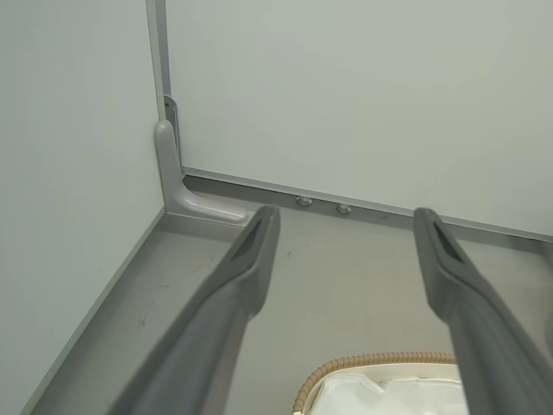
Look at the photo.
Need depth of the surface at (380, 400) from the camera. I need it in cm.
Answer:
41.1 cm
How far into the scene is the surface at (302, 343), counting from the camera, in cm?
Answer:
56.6 cm
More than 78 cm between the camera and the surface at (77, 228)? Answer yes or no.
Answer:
No
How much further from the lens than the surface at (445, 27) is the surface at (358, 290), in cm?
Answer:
15.2 cm
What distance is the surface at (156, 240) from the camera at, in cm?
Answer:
71.7 cm
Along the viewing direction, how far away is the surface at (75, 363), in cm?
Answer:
52.8 cm
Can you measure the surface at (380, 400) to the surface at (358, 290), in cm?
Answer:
25.6 cm
